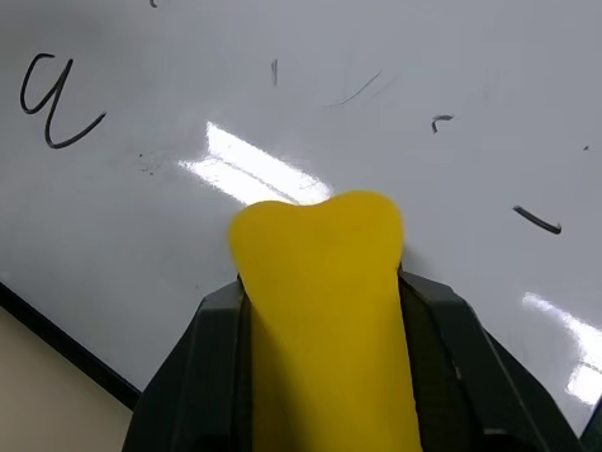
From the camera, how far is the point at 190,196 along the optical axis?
0.410 ft

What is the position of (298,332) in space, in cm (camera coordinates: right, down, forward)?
(-0.1, 1.9, 9.0)

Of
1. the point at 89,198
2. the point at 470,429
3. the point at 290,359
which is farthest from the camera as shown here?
the point at 89,198

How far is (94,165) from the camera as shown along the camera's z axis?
13.1 cm

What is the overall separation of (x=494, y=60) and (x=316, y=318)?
8.1 cm

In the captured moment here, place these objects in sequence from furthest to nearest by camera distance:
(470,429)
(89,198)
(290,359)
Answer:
(89,198) → (290,359) → (470,429)

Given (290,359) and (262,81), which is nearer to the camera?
(290,359)

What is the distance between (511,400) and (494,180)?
0.210 ft

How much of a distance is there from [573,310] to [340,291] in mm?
51

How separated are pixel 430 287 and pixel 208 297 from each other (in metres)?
0.041

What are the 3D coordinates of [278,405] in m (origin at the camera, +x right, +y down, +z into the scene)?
(-0.004, 0.031, 0.085)

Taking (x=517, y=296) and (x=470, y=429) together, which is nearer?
(x=470, y=429)

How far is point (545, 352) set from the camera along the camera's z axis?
104mm

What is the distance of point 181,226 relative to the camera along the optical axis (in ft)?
0.402

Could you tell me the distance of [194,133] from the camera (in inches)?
5.14

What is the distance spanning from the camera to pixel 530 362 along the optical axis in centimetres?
10.4

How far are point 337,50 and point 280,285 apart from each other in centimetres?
7.0

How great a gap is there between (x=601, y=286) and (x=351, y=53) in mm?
80

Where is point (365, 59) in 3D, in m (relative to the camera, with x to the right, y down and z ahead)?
(0.016, -0.043, 0.132)

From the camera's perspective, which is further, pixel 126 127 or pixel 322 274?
pixel 126 127

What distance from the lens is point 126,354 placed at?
0.370ft

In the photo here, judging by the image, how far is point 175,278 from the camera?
0.387 feet

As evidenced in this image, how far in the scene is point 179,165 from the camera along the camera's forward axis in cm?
12.8
